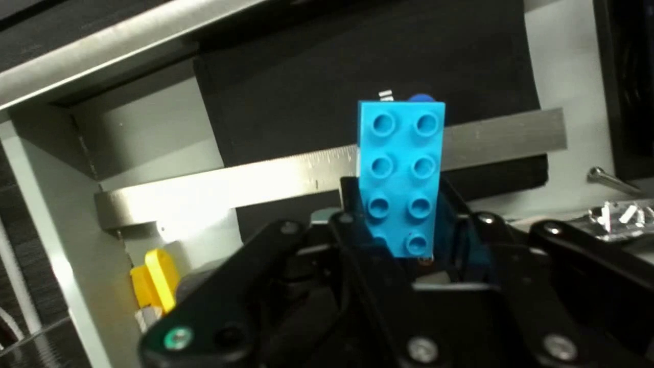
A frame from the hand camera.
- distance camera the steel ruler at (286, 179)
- 260mm
